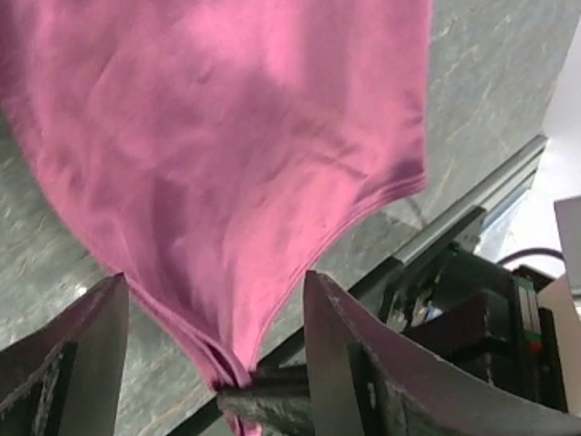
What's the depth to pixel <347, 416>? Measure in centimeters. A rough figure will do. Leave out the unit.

10

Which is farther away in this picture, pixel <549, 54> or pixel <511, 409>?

pixel <549, 54>

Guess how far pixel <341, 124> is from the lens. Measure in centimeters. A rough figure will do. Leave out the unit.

34

